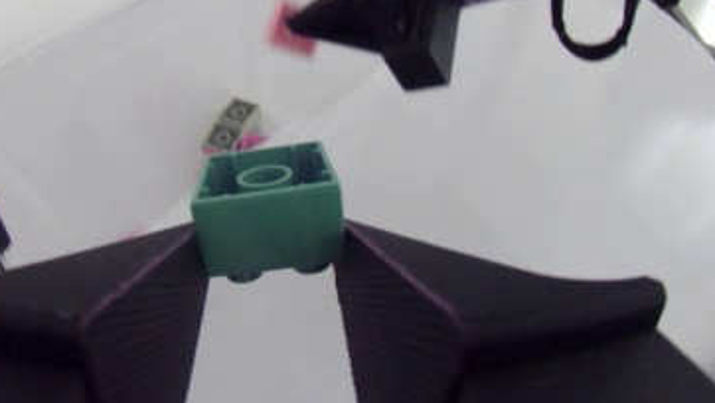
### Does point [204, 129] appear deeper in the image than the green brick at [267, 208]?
Yes.

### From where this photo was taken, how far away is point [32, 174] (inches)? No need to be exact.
13 in.

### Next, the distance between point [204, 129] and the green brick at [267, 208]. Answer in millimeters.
362 mm.

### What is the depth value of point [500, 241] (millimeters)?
408 mm.

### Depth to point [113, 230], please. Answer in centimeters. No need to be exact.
36 cm.

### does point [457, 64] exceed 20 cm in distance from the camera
Yes.

